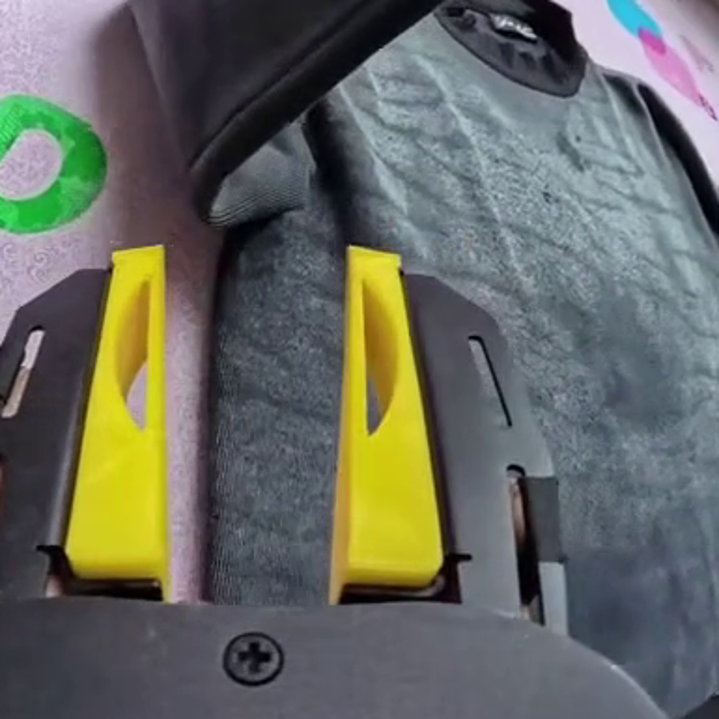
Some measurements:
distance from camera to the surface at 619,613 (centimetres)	39.1
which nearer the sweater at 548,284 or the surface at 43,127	surface at 43,127
